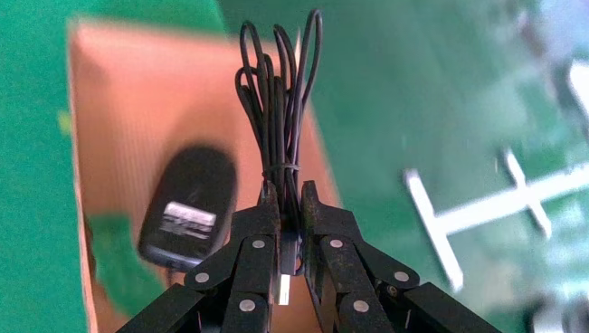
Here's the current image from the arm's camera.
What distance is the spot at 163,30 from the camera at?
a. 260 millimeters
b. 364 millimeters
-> b. 364 millimeters
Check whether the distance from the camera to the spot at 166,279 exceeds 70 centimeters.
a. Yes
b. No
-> b. No
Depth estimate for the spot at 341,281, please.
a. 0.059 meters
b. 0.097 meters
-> b. 0.097 meters
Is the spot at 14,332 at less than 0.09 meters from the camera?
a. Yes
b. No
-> b. No
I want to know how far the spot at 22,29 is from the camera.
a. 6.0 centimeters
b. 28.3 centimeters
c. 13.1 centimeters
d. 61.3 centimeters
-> b. 28.3 centimeters
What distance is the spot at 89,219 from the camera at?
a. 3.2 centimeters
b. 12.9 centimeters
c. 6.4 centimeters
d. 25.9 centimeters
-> d. 25.9 centimeters
